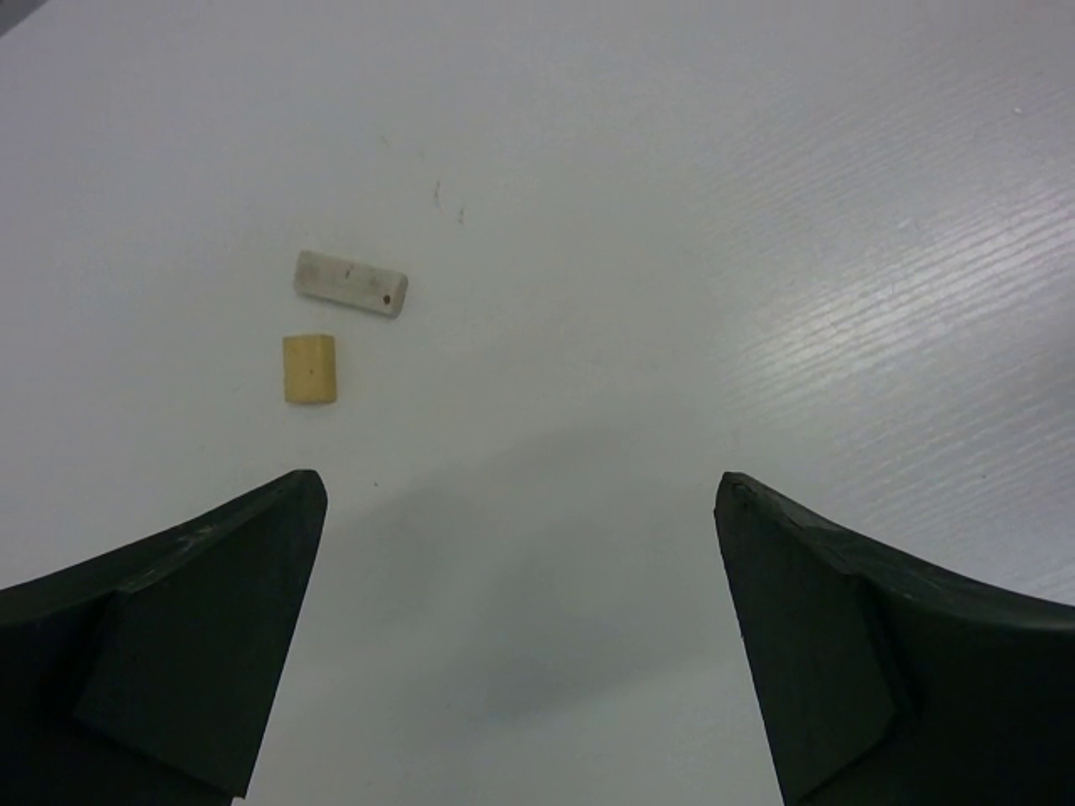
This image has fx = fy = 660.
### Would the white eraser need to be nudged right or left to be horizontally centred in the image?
right

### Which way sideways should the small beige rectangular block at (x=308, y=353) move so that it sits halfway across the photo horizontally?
right

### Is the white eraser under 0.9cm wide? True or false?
false

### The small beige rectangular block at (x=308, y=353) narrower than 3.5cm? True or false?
true

